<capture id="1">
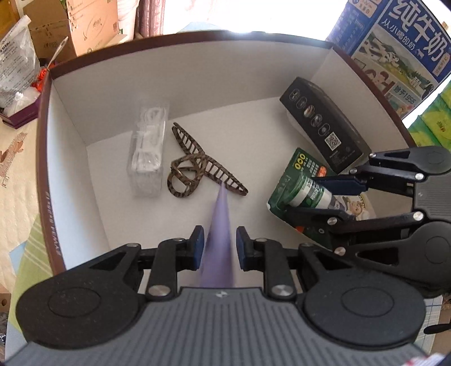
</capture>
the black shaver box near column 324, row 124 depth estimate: 21.9 centimeters.
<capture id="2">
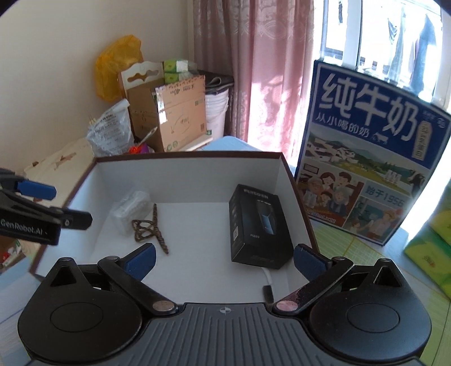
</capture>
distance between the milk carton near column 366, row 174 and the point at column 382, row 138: 6.5 centimeters.
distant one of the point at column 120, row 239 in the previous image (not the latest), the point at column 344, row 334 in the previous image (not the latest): The point at column 120, row 239 in the previous image (not the latest).
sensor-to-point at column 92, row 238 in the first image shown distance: 13.2 centimeters.
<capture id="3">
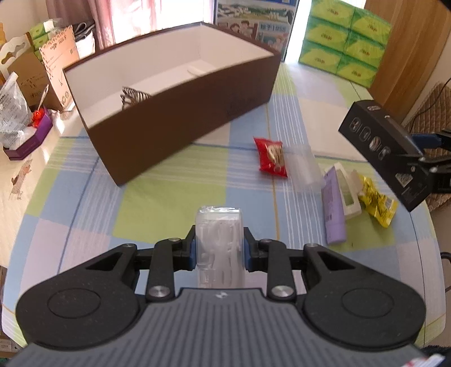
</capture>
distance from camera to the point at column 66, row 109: 86.1 centimeters.
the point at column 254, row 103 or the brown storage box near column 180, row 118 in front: The brown storage box near column 180, row 118.
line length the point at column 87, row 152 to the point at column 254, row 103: 32.4 centimeters.
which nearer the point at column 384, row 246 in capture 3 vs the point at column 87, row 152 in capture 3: The point at column 384, row 246 in capture 3.
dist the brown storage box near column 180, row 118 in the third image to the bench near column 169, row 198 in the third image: 10.9 centimeters.
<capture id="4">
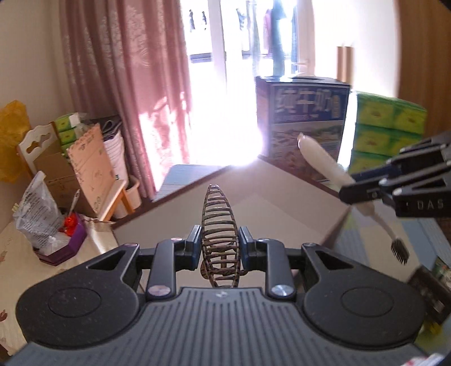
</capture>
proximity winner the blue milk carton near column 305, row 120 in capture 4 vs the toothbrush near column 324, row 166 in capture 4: The toothbrush.
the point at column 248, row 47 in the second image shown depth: 114.2 centimeters.
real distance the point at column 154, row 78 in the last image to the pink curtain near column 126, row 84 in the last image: 19.7 centimeters.
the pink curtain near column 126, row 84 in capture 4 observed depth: 123.6 centimeters.
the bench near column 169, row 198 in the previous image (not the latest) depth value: 28.0 centimeters.
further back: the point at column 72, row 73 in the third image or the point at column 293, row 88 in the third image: The point at column 293, row 88 in the third image.
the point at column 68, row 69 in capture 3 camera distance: 28.1 centimeters.
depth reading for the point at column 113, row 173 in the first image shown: 20.1 centimeters.
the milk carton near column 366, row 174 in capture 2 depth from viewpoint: 26.7 centimeters.
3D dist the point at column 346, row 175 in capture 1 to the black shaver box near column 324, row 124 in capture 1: 8.7 centimeters.
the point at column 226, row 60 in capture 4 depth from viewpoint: 136.6 centimeters.
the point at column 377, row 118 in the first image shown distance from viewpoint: 21.2 centimeters.
